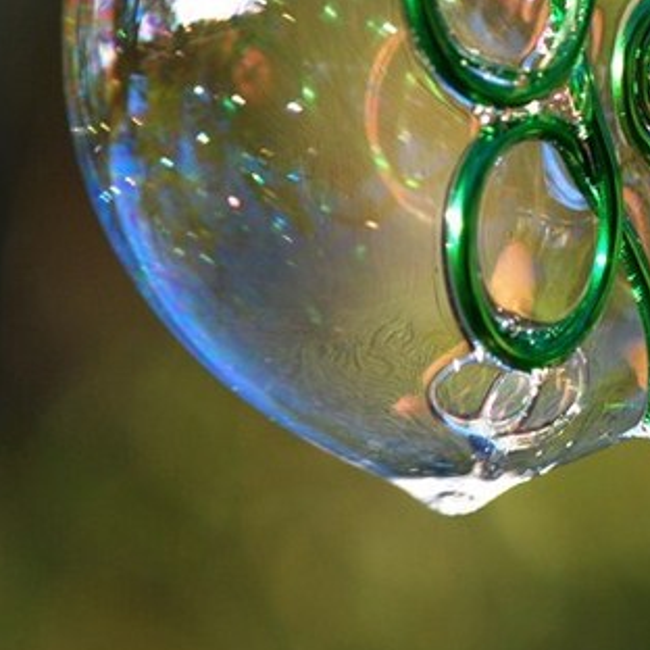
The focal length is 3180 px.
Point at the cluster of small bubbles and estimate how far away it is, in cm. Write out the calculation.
Location: (507, 398)
Opposite edges: (428, 401), (582, 394)
Size in pixels = sqrt((582 - 428)**2 + (401 - 394)**2) = 154 px
Physical size ~ 1.3 cm
Depth = focal length * physical size / size in pixels = 3180 * 1.3 / 154 = 26.8 cm
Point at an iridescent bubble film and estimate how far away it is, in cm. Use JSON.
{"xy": [336, 84], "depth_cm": 26.2}
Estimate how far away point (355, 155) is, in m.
0.262
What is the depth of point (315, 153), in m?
0.262
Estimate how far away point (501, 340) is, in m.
0.244
